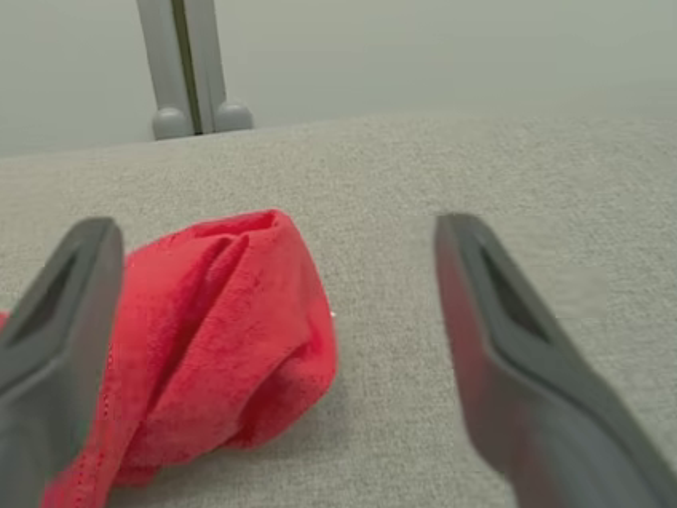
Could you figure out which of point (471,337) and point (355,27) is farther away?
Point (355,27).
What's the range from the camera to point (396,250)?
14.4 inches.
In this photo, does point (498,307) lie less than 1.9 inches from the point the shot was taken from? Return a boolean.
False
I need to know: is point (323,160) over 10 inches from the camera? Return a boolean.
True
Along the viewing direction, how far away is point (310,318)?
10.5 inches.
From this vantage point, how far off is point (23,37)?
31.3 inches.
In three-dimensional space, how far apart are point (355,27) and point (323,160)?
16.8 inches.
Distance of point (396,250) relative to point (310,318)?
4.2 inches.
